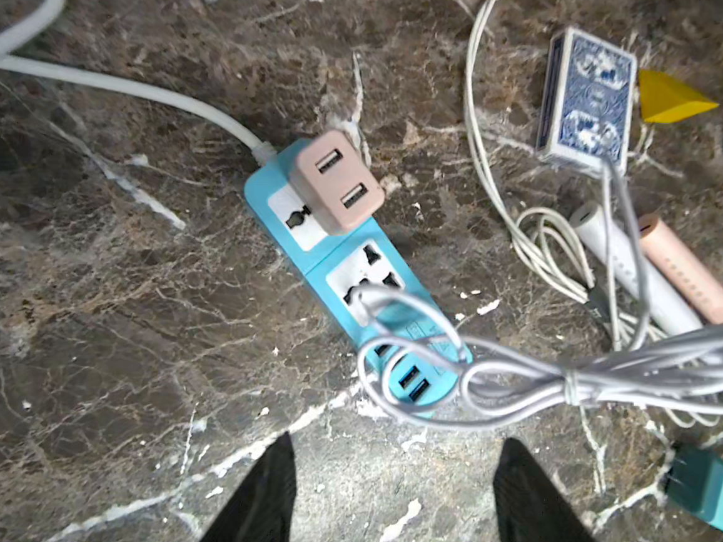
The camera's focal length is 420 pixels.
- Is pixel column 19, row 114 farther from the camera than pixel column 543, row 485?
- yep
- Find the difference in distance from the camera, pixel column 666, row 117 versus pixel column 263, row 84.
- about 58 mm
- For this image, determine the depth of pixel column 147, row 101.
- about 236 mm
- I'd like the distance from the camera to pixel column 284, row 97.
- about 252 mm
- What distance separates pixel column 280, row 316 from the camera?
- about 254 mm
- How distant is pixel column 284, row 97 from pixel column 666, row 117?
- about 294 mm
